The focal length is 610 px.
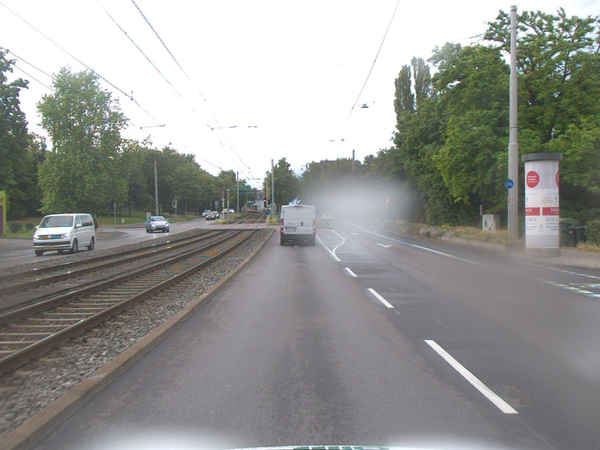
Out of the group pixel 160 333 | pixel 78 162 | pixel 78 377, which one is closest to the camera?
pixel 78 377

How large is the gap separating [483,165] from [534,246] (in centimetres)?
1546

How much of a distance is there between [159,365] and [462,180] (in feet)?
122

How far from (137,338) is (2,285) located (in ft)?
33.6

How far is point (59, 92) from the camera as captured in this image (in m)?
62.8

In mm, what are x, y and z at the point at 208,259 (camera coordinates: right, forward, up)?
(-3996, 26427, -1440)

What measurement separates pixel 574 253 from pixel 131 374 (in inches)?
942

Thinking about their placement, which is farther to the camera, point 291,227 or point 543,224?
point 291,227

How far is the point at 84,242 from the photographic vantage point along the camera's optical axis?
31.7 meters

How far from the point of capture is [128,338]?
822 cm

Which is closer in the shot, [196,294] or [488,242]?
[196,294]

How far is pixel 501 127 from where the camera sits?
3969 centimetres

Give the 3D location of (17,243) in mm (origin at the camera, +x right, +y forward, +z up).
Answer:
(-20078, 43395, -1263)

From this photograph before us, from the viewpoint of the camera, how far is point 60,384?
5.84 meters

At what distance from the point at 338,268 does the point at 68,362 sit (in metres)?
13.2

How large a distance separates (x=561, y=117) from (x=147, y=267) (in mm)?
27594

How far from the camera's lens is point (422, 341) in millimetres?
8178

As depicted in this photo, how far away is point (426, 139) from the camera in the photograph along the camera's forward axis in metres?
60.4

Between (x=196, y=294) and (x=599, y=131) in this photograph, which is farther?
(x=599, y=131)

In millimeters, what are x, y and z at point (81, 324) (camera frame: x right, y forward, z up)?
(-3713, 10377, -1610)

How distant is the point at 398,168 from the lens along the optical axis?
6378 centimetres

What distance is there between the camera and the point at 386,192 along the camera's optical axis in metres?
64.6

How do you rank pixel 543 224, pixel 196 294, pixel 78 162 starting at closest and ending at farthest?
pixel 196 294
pixel 543 224
pixel 78 162
